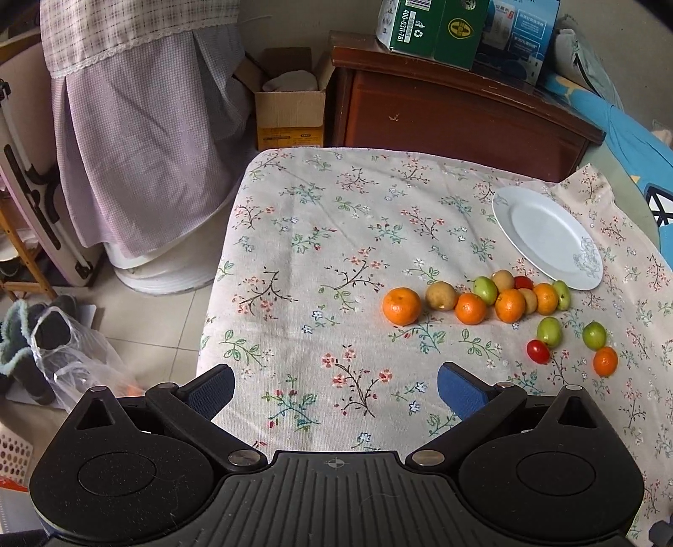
distance from pixel column 372, row 40 to pixel column 597, row 346, in inches? Roughly is fine. Just the number.
22
How far is pixel column 496, row 142 from pixel column 421, row 435, in inches? Roughly is fine. Just the number.
18
Please report the distance between the lens and pixel column 597, row 346. Answer in inches. Roughly is fine. Just the number.
10
How far apart, point to point, are pixel column 400, row 278 and pixel column 555, row 308, in inches? Roughly is fine. Just the number.
7
What depth would a depth sensor at the camera report for pixel column 421, row 435, in inches? Roughly is fine. Just the number.
8
Camera distance of pixel column 537, row 241, in inches? Roughly is fine. Just the number.
14
Is it more than 30 inches from the camera to pixel column 555, row 308? True or false?
false
Pixel column 400, row 278 is less than 20 inches from camera, true? True or false?
true
